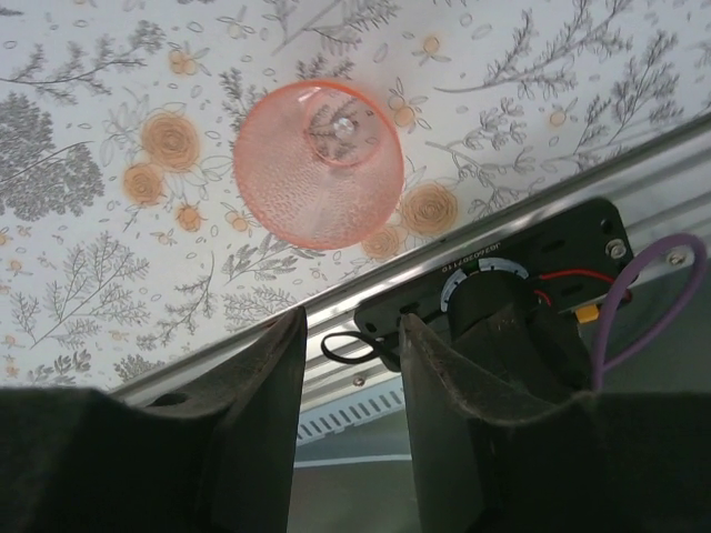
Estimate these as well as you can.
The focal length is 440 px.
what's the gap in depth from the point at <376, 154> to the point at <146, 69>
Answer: approximately 8.5cm
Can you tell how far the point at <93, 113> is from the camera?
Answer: approximately 28.8cm
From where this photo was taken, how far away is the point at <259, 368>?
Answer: approximately 9.3cm
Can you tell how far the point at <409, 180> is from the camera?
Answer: approximately 29.3cm
